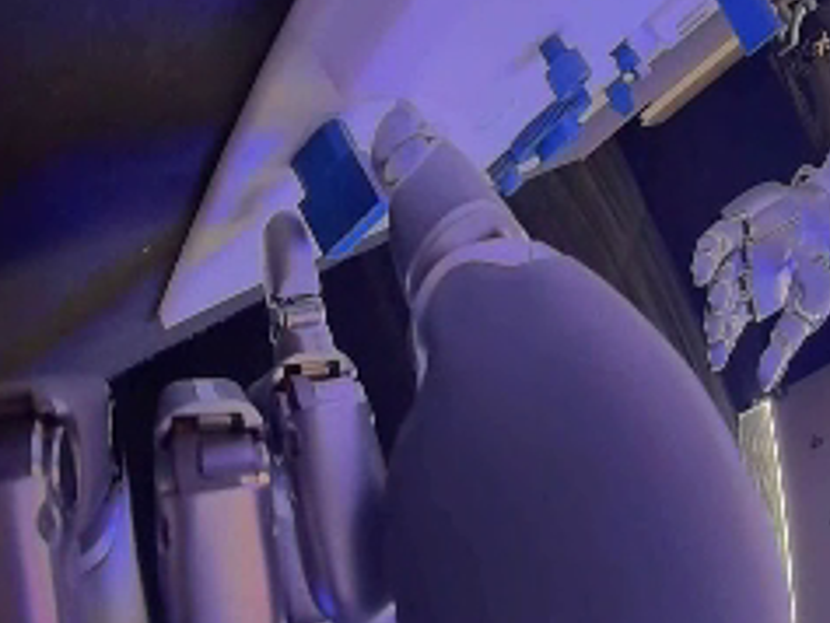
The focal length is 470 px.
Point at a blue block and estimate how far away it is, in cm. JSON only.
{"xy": [337, 194], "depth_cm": 12.1}
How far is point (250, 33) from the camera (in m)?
0.084
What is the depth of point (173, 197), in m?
0.111
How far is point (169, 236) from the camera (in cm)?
12.4
